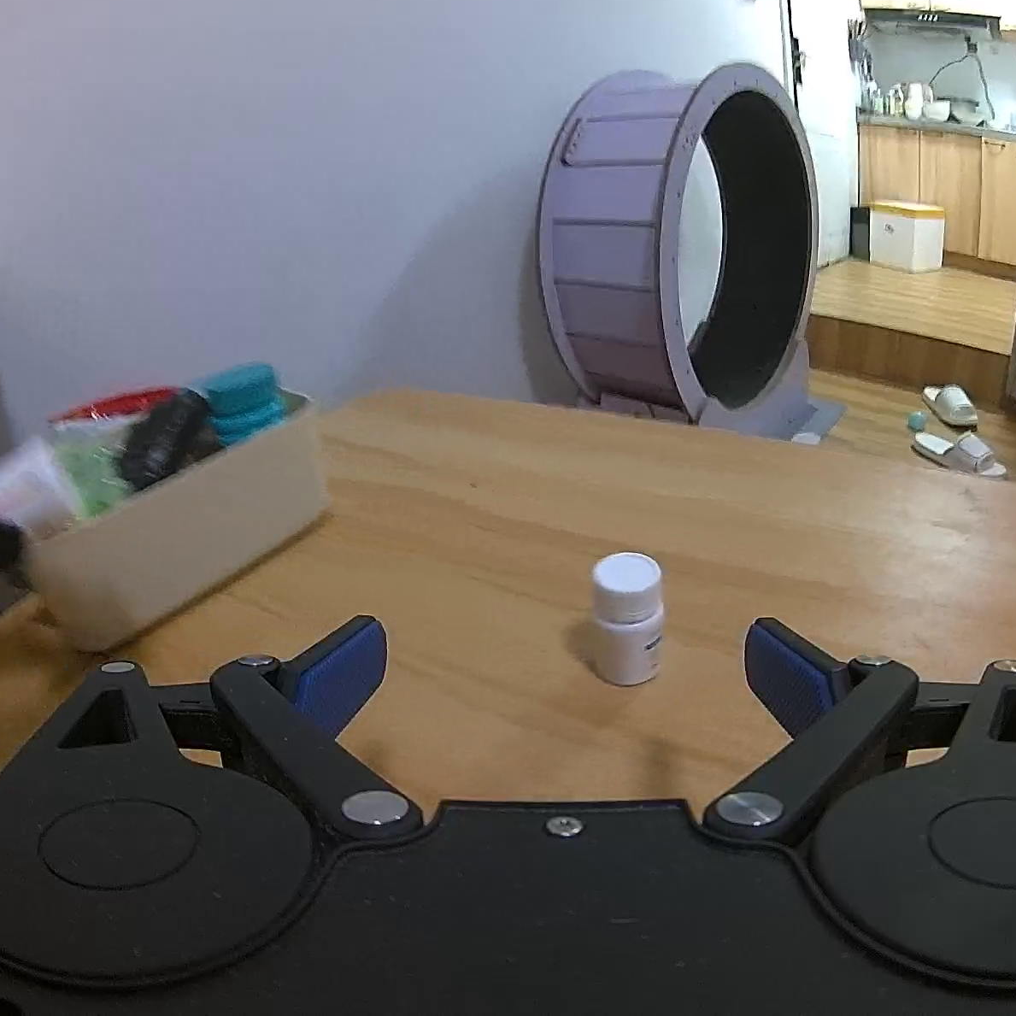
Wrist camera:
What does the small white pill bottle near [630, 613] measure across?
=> 2.5 cm
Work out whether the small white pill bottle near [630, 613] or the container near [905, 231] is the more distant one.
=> the container
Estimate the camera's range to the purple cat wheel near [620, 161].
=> 104.3 cm
